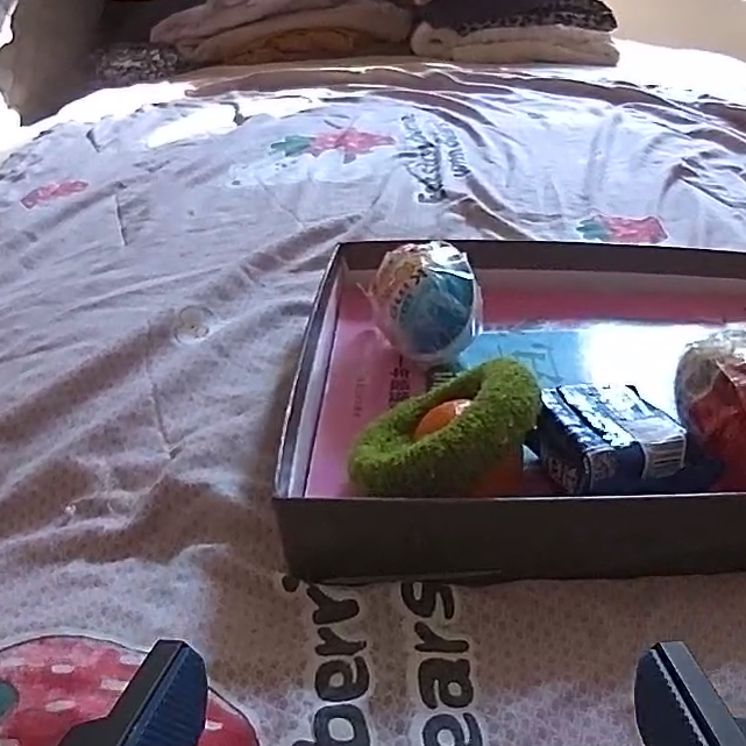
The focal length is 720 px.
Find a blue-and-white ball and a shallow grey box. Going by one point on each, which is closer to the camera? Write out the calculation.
Blue-and-white ball: pixel (426, 298), depth ≈ 31.1 cm
Shallow grey box: pixel (637, 547), depth ≈ 23.0 cm
Compare the depths: 23.0 < 31.1
Closer to the camera: shallow grey box
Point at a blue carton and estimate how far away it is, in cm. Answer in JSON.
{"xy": [615, 449], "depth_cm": 24.0}
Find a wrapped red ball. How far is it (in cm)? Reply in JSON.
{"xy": [740, 409], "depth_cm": 24.5}
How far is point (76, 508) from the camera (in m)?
0.264
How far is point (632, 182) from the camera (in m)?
0.576
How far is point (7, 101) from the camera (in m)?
0.862
